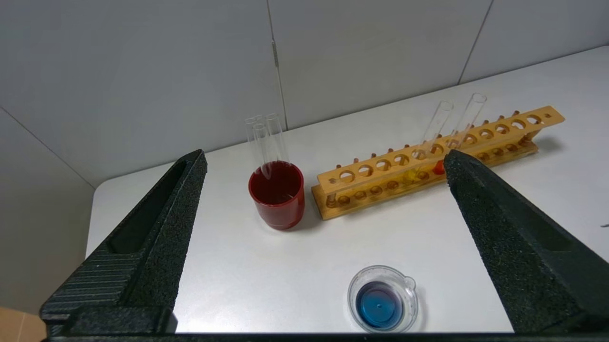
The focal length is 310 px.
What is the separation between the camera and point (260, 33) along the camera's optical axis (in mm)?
468

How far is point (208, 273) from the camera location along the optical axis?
0.476 metres

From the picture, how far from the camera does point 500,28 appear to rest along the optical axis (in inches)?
23.43

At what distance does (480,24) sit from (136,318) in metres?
0.703

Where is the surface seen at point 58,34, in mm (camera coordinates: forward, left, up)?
(397, 317, 175)

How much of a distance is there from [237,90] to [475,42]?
47.7 centimetres

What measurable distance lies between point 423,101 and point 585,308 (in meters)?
0.657

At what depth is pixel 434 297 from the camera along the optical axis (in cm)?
42.7

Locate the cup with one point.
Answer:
(278, 199)

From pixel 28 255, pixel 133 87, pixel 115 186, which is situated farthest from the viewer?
pixel 28 255

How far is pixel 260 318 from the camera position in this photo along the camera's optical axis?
431 millimetres

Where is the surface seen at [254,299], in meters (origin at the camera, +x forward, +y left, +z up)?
(0.447, 0.068, -0.191)

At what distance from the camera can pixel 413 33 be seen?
0.548m

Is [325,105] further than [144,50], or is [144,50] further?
[325,105]

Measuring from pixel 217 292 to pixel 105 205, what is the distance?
290 millimetres

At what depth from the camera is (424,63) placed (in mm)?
610

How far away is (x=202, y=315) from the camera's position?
0.440m

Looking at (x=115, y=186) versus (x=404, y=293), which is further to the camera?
(x=115, y=186)
